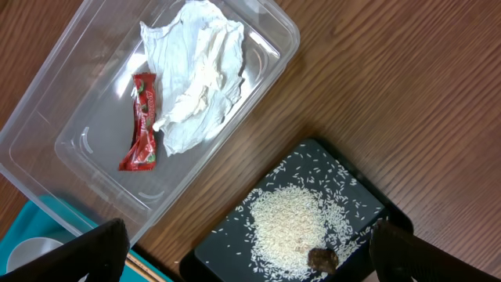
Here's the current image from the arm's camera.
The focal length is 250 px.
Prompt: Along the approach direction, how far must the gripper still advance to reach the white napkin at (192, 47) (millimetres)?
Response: 272 mm

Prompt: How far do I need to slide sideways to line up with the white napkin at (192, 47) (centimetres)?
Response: 7.4 cm to the left

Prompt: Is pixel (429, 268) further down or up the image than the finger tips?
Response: down

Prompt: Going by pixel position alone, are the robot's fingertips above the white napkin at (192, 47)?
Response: no

